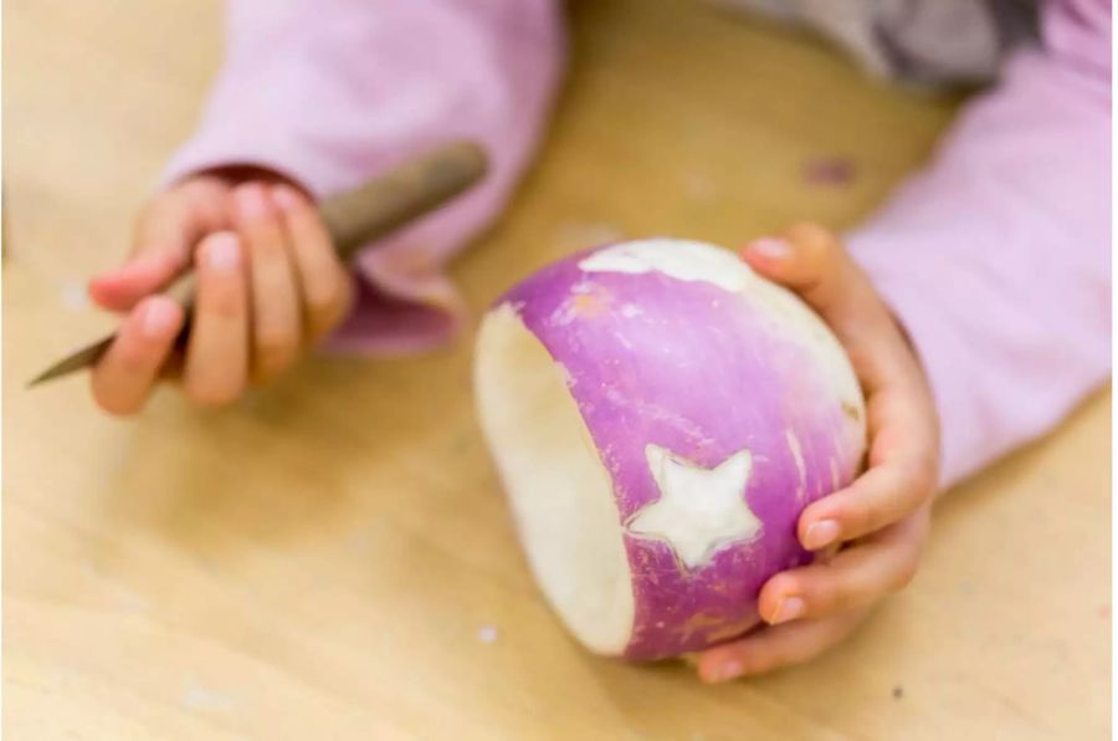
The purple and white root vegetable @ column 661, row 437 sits 40.6 centimetres from the camera.
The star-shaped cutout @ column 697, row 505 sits 40.7 centimetres from the camera.
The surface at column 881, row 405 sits 45.2 centimetres from the camera.
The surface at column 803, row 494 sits 41.4 centimetres from the camera.
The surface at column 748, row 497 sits 41.0 centimetres from the camera.
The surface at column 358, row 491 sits 49.0 centimetres from the camera.
